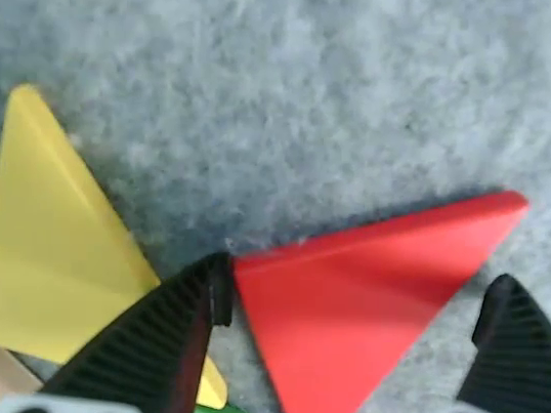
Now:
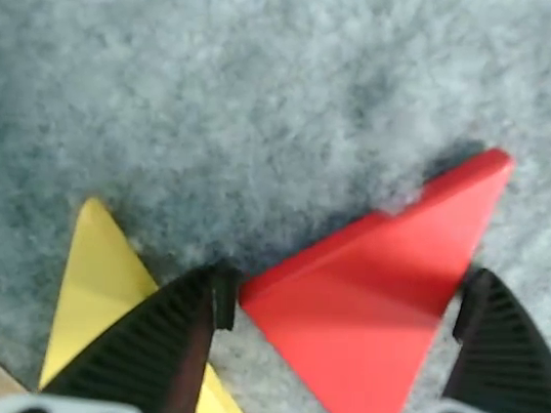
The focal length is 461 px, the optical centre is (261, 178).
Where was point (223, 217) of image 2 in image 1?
[173, 112]
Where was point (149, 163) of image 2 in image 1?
[88, 45]
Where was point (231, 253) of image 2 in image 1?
[183, 156]
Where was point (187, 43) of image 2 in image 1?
out of view
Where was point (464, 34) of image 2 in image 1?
out of view
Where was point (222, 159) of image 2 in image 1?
[168, 40]
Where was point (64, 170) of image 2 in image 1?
out of view
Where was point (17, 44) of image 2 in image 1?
out of view
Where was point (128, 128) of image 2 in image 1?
[64, 3]
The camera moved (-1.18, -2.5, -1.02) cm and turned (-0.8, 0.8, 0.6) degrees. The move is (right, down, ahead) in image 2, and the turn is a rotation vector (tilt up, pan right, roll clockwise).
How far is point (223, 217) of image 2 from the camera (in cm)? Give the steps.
Same point in image 1: (173, 112)
Lens distortion: small
Corrected for the turn = (173, 112) rotated by (0.8, -0.8, -0.6) degrees = (165, 106)
Parallax in y = 106 - 217 = -111 px
Pixels from centre = 106 - 178 = -72 px
Depth = (focal length * move down - pixels from centre * move ahead) / parallax = (461 * (-2.5) - (-72) * (-1.02)) / (-111) = (-1152.5 - 73.44) / (-111) = -1225.94 / (-111) = 11.0 cm
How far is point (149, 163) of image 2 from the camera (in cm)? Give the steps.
Same point in image 1: (88, 45)
Lens distortion: small
Corrected for the turn = (88, 45) rotated by (0.8, -0.8, -0.6) degrees = (78, 39)
Parallax in y = 39 - 163 = -124 px
Pixels from centre = 39 - 178 = -139 px
Depth = (focal length * move down - pixels from centre * move ahead) / parallax = (461 * (-2.5) - (-139) * (-1.02)) / (-124) = (-1152.5 - 141.78) / (-124) = -1294.28 / (-124) = 10.4 cm
